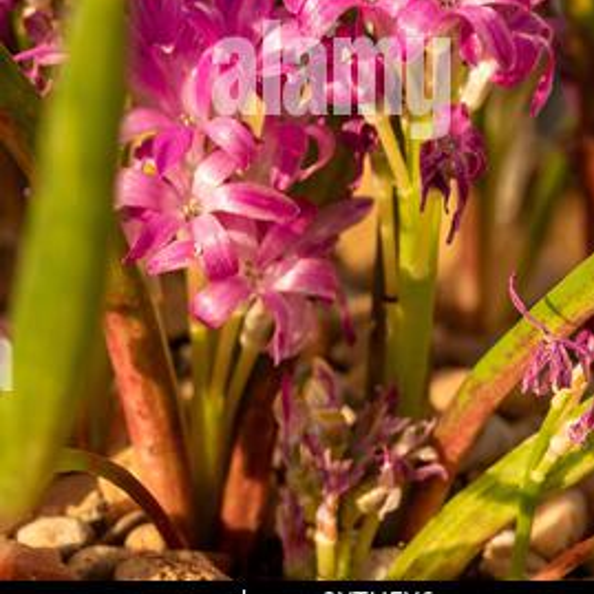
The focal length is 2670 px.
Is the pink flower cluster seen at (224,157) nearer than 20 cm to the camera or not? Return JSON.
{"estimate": false}
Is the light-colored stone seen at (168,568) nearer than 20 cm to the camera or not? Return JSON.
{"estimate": false}
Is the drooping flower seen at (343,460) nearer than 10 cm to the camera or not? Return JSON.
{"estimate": false}
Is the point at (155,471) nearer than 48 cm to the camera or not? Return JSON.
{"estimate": true}
